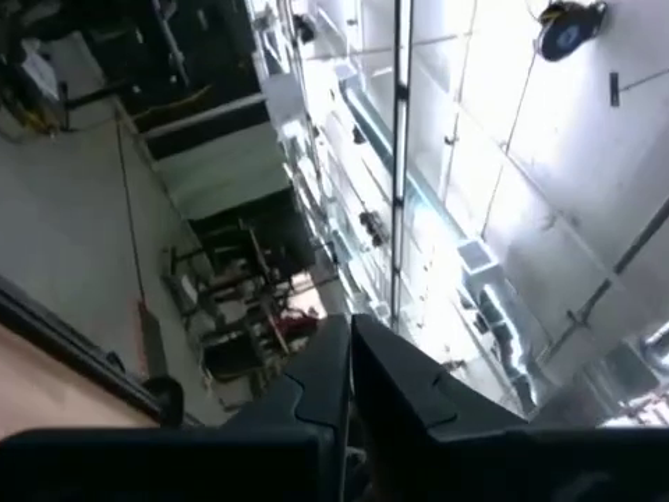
**Question:** Please tell me the depth of the spot at pixel (533,195) as seen from the camera. Tell me briefly.
**Answer:** Approximately 3.30 m.

**Question:** depth of the spot at pixel (632,290)
Tell me briefly.
**Answer:** Depth: 2.85 m.

**Question:** Give me the depth of the spot at pixel (542,24). Tell me briefly.
**Answer:** About 2.26 m from the camera.

**Question:** How far does the spot at pixel (591,205) lie from the point of view of this shot? Tell me briefly.
**Answer:** Depth: 2.87 m.

**Question:** Give the 3D distance separating the spot at pixel (116,260) and the spot at pixel (632,290). Tell me briefly.
**Answer:** approx 3.34 m

**Question:** From where this photo was taken, how far away is the spot at pixel (226,138)? Tell me briefly.
**Answer:** Close to 4.57 m.

